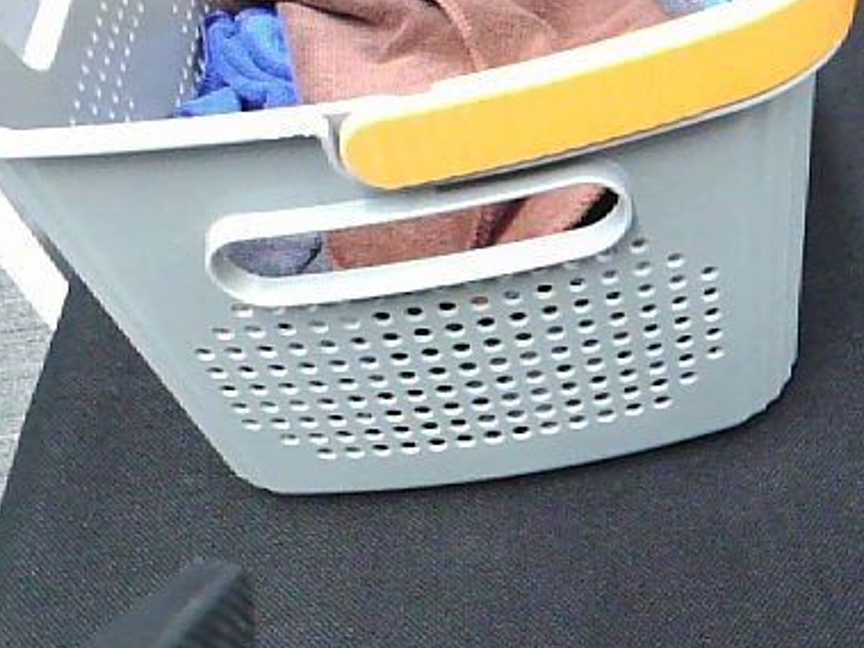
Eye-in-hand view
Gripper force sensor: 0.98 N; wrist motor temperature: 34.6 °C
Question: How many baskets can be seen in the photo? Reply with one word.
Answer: One

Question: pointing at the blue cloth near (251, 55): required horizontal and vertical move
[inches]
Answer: 5.2 to the left, 0.6 up

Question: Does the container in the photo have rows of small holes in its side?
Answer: Yes, its side has rows of small holes.

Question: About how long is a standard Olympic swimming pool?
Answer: A standard Olympic swimming pool is 50 metres long.

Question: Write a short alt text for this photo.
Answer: A grey plastic basket with an orange handle holds brown and blue fabric on a dark surface.

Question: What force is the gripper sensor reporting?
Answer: The gripper force sensor is reporting 0.98 N.

